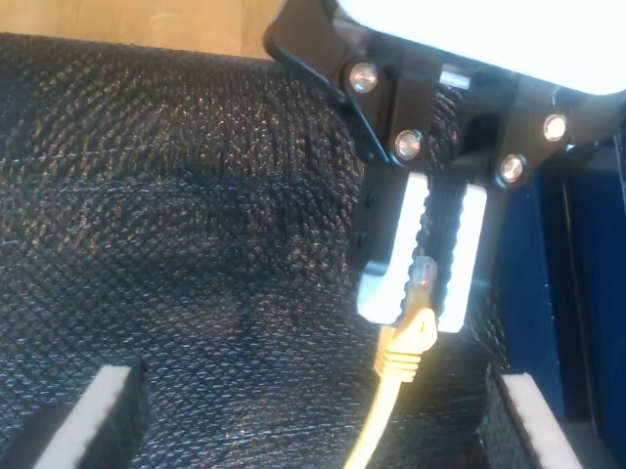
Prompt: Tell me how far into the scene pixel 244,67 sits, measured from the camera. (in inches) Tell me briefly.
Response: About 22.2 inches.

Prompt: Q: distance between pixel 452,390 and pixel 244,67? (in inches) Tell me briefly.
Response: Approximately 14.0 inches.

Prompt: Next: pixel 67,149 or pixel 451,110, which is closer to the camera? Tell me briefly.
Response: I'd say pixel 67,149.

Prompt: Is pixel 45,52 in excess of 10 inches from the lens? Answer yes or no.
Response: yes

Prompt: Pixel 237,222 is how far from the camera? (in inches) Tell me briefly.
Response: About 20.8 inches from the camera.

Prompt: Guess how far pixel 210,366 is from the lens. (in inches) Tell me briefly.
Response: Maybe 19.6 inches.

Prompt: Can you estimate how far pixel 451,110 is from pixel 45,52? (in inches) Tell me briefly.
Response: About 14.9 inches apart.

